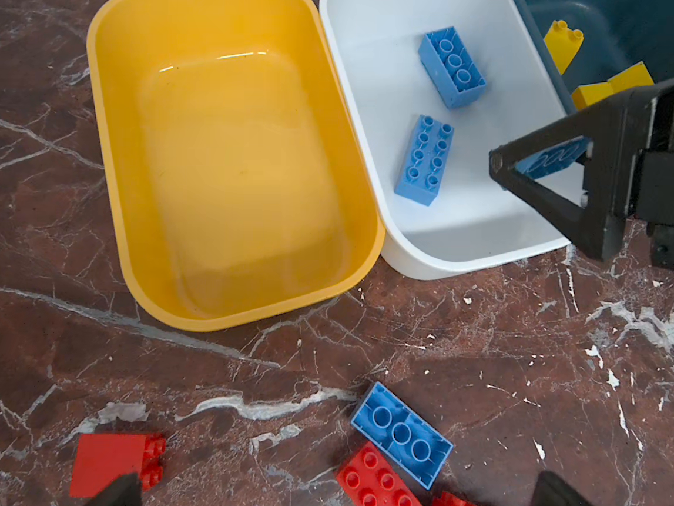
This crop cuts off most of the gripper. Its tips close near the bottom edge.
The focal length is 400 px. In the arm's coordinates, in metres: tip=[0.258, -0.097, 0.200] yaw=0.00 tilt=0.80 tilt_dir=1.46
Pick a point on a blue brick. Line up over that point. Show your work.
Blue brick: at (402, 434)
Where the gripper would land: (301, 446)
Offset right in the image ≈ 0.068 m
Offset up in the image ≈ 0.007 m
Image right, in the arm's axes = (cos(yaw), sin(yaw)) = (cos(0.00), sin(0.00)) = (1.000, 0.000)
Image up, in the arm's axes = (-sin(yaw), cos(yaw)) = (0.000, 1.000)
Move = offset right × image right + offset up × image up = 0.068 × (1.000, 0.000) + 0.007 × (0.000, 1.000) = (0.068, 0.007) m
Goal = tip + move = (0.258, -0.097) + (0.068, 0.007) = (0.326, -0.090) m
Length of the move = √(0.068² + 0.007²) = 0.068 m
Lined up before the move (within 0.02 m)? 0.068 ≥ 0.02, so no
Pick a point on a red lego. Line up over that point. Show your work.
Red lego: at (371, 483)
Where the gripper would land: (301, 446)
Offset right in the image ≈ 0.045 m
Offset up in the image ≈ -0.021 m
Image right, in the arm's axes = (cos(yaw), sin(yaw)) = (cos(0.00), sin(0.00)) = (1.000, 0.000)
Image up, in the arm's axes = (-sin(yaw), cos(yaw)) = (0.000, 1.000)
Move = offset right × image right + offset up × image up = 0.045 × (1.000, 0.000) + (-0.021) × (0.000, 1.000) = (0.045, -0.021) m
Goal = tip + move = (0.258, -0.097) + (0.045, -0.021) = (0.303, -0.118) m
Length of the move = √(0.045² + (-0.021)²) = 0.050 m
Lined up before the move (within 0.02 m)? 0.050 ≥ 0.02, so no
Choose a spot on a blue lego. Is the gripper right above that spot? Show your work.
Blue lego: at (453, 72)
Where the gripper would land: (301, 446)
Offset right in the image ≈ 0.128 m
Offset up in the image ≈ 0.287 m
Image right, in the arm's axes = (cos(yaw), sin(yaw)) = (cos(0.00), sin(0.00)) = (1.000, 0.000)
Image up, in the arm's axes = (-sin(yaw), cos(yaw)) = (0.000, 1.000)
Move = offset right × image right + offset up × image up = 0.128 × (1.000, 0.000) + 0.287 × (0.000, 1.000) = (0.128, 0.287) m
Goal = tip + move = (0.258, -0.097) + (0.128, 0.287) = (0.386, 0.190) m
Length of the move = √(0.128² + 0.287²) = 0.314 m
Lined up (within 0.02 m)? 0.314 ≥ 0.02, so no
